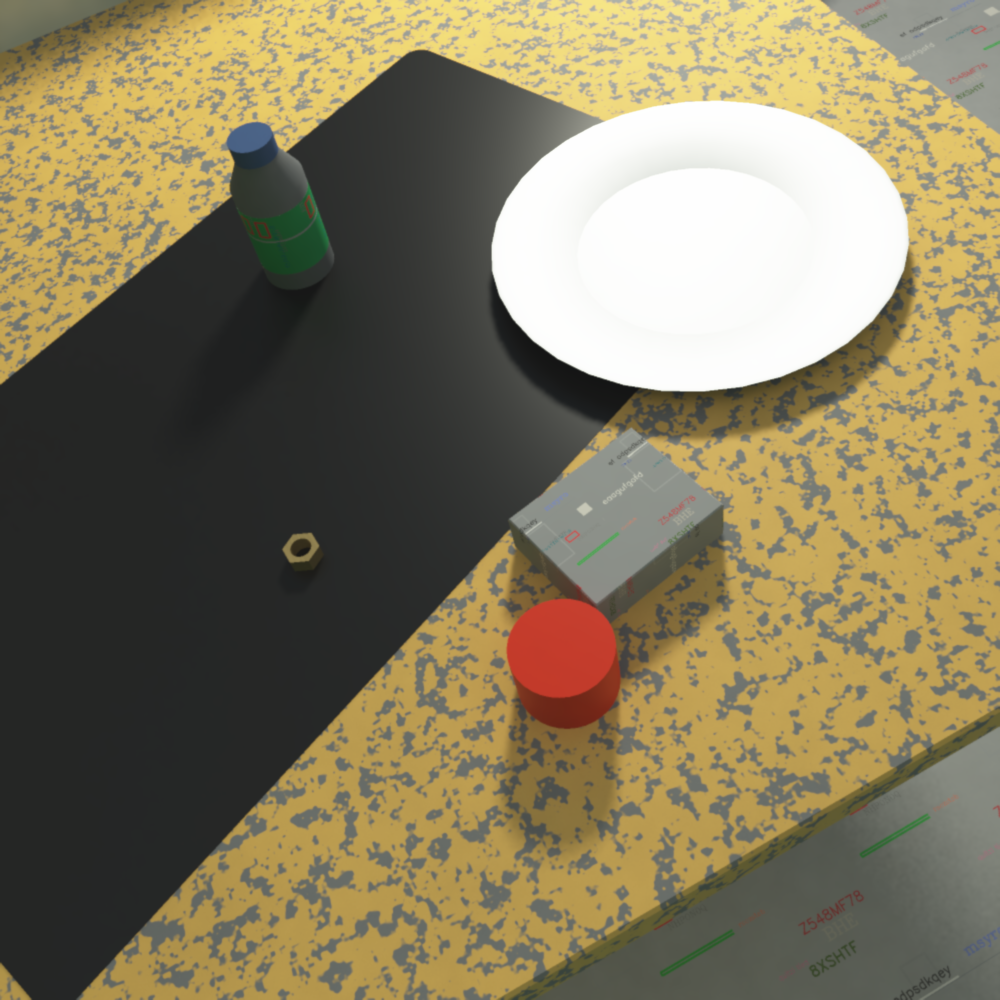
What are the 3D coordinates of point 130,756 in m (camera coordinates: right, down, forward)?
(-0.199, 0.138, 0.618)

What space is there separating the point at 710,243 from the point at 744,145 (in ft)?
0.305

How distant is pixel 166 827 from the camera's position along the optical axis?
23.29 inches

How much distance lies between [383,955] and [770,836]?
0.628 feet

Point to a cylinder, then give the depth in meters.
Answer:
(564, 663), 0.568 meters

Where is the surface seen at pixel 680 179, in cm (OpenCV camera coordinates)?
(12.7, -22.5, 80.3)

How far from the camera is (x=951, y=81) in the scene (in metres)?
1.802

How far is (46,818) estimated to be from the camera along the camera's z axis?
1.983 ft

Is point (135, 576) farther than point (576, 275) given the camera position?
No

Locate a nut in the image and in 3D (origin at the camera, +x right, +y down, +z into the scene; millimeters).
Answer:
(297, 546), at (-119, 27, 674)

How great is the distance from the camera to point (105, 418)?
2.497 feet

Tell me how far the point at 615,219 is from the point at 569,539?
0.910ft

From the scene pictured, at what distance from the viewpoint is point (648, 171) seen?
81.0cm

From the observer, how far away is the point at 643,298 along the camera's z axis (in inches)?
29.31

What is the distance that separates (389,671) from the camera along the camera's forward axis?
0.624 metres

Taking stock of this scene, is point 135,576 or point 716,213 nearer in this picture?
point 135,576

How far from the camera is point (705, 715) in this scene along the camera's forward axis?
1.912ft

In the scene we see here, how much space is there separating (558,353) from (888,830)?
0.728m

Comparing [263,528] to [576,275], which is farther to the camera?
[576,275]
